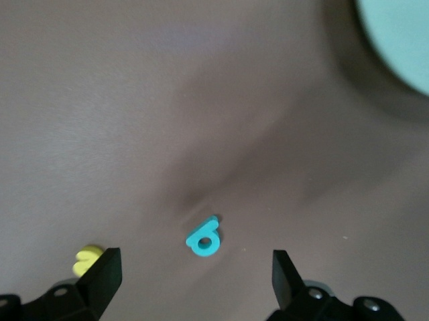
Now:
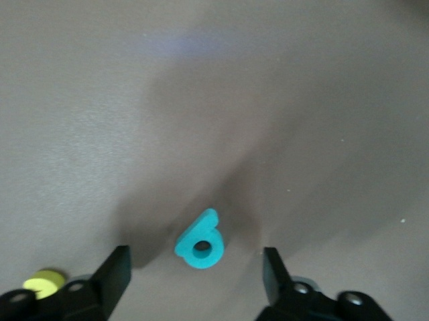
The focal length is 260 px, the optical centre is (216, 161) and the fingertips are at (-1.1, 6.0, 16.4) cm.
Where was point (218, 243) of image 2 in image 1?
[216, 239]
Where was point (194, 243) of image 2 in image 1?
[199, 238]
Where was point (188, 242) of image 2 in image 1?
[195, 237]
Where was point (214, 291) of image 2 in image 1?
[209, 273]
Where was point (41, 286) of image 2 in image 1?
[89, 257]
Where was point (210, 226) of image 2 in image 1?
[212, 228]
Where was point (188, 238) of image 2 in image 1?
[196, 234]
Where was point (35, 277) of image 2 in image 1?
[84, 250]
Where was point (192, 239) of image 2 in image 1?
[199, 235]
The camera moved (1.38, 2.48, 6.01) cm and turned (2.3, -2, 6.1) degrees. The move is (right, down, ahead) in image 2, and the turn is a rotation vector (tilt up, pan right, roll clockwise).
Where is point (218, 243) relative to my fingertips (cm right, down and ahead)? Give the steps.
Match in image 1: (216, 239)
Lens distortion: small
With the camera's turn undone = (216, 239) rotated by (-2.3, 2, -6.1) degrees = (234, 250)
Shift in x = 234 − 218 = 16 px
Pixels from centre = 234 − 216 = 18 px
Depth = (focal length × move right − pixels from centre × move ahead) / shift = (260 × 1.38 − 18 × 6.01) / 16 = (358.8 − 108.18) / 16 = 250.62 / 16 = 15.7 cm
Right of the camera = (x − centre x) × depth / focal length = (218 − 216) × 15.7 / 260 = 0.1 cm
Down from the camera = (y − centre y) × depth / focal length = (243 − 161) × 15.7 / 260 = 5.0 cm
From the fingertips = (right, down, depth) − fingertips = (0.1, 5.0, 15.7) − (-1.1, 6.0, 16.4) = (1.2, -1.0, -0.7) cm
Would closing now pinch that exact spot? maybe
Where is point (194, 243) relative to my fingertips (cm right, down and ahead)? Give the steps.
Match in image 1: (199, 238)
Lens distortion: small
With the camera's turn undone = (199, 238) rotated by (-2.3, 2, -6.1) degrees = (217, 250)
Shift in x = 217 − 194 = 23 px
Pixels from centre = 217 − 216 = 1 px
Depth = (focal length × move right − pixels from centre × move ahead) / shift = (260 × 1.38 − 1 × 6.01) / 23 = (358.8 − 6.01) / 23 = 352.79 / 23 = 15.3 cm
Right of the camera = (x − centre x) × depth / focal length = (194 − 216) × 15.3 / 260 = -1.3 cm
Down from the camera = (y − centre y) × depth / focal length = (243 − 161) × 15.3 / 260 = 4.8 cm
From the fingertips = (right, down, depth) − fingertips = (-1.3, 4.8, 15.3) − (-1.1, 6.0, 16.4) = (-0.2, -1.2, -1.1) cm
Would closing now pinch that exact spot? maybe
